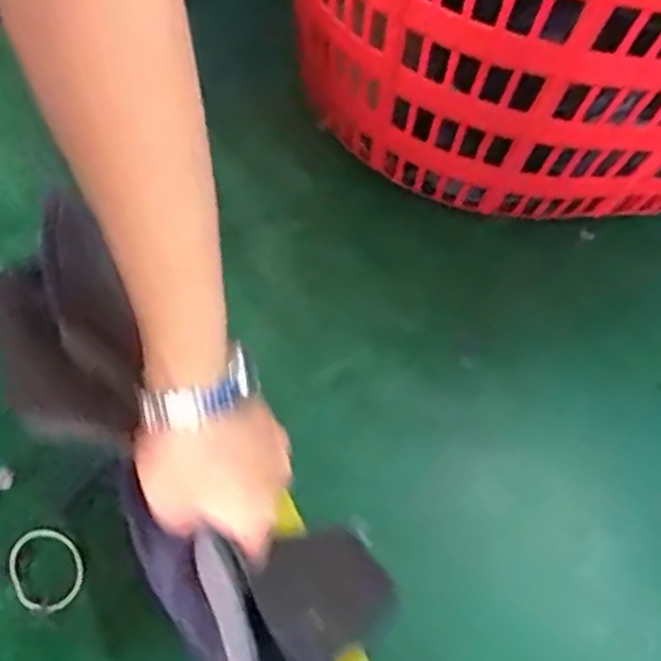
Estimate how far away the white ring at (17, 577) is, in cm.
44.5
